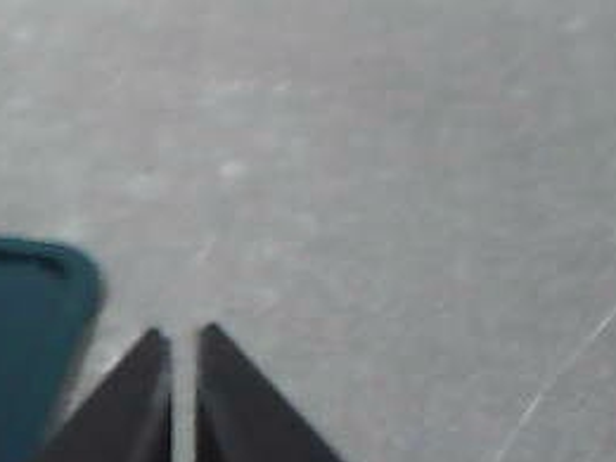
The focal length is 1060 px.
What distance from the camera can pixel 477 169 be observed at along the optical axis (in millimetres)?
528

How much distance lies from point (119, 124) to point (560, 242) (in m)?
0.214

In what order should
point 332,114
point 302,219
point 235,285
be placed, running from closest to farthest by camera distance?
point 235,285, point 302,219, point 332,114

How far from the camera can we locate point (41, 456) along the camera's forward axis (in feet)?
0.305

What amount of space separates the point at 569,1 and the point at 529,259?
0.284 metres

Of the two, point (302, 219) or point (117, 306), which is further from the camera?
point (302, 219)

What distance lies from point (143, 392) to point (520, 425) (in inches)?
12.22

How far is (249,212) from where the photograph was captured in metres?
0.480

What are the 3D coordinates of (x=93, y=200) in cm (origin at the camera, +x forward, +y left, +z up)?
(47.2, 9.6, 1.3)

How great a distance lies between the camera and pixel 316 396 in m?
0.395

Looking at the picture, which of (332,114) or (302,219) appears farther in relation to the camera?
(332,114)

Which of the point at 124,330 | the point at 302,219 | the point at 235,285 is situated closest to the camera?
the point at 124,330

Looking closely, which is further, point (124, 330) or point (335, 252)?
point (335, 252)

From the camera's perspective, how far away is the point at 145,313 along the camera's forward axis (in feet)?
1.372

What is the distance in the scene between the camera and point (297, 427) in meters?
0.099

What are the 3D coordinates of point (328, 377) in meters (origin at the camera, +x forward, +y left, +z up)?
(0.404, -0.007, -0.053)

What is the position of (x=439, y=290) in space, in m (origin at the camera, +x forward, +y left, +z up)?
(0.453, -0.053, -0.024)

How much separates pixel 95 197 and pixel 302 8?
0.237 metres

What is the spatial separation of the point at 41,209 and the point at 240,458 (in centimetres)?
38.7

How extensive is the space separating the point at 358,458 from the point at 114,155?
20.1cm

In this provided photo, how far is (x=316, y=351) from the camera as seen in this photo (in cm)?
41.4

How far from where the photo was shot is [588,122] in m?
0.579

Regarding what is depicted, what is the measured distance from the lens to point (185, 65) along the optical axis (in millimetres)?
581
